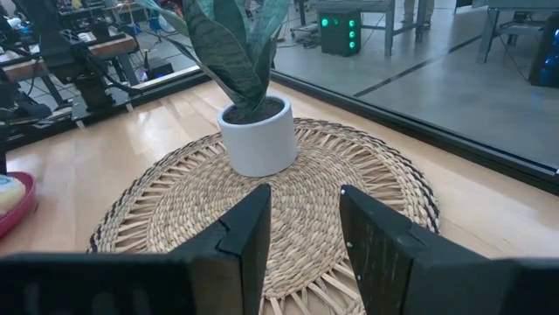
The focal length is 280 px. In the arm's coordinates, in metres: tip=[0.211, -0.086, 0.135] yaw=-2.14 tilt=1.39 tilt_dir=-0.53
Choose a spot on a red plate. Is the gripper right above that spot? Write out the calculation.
Red plate: at (10, 219)
Going straight down, the gripper lands: below the picture
Error right in the picture ≈ -0.381 m
Error up in the picture ≈ 0.176 m
Picture right, in the arm's axes = (cos(yaw), sin(yaw)) = (cos(-2.14), sin(-2.14)) = (-0.539, -0.842)
Picture up, in the arm's axes = (-sin(yaw), cos(yaw)) = (0.842, -0.539)
Move = error right · picture right + error up · picture up = -0.381 · (-0.539, -0.842) + 0.176 · (0.842, -0.539) = (0.354, 0.226) m
Target = tip + move = (0.211, -0.086) + (0.354, 0.226) = (0.565, 0.140) m
Length of the move = √(0.354² + 0.226²) = 0.420 m
Lined up (within 0.02 m)? 0.420 ≥ 0.02, so no
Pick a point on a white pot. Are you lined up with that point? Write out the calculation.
White pot: at (260, 143)
Going straight down, the gripper lands: below the picture
Error right in the picture ≈ -0.049 m
Error up in the picture ≈ 0.214 m
Picture right, in the arm's axes = (cos(yaw), sin(yaw)) = (cos(-2.14), sin(-2.14)) = (-0.539, -0.842)
Picture up, in the arm's axes = (-sin(yaw), cos(yaw)) = (0.842, -0.539)
Move = error right · picture right + error up · picture up = -0.049 · (-0.539, -0.842) + 0.214 · (0.842, -0.539) = (0.207, -0.074) m
Target = tip + move = (0.211, -0.086) + (0.207, -0.074) = (0.418, -0.160) m
Length of the move = √(0.207² + (-0.074)²) = 0.220 m
Lined up (within 0.02 m)? 0.220 ≥ 0.02, so no
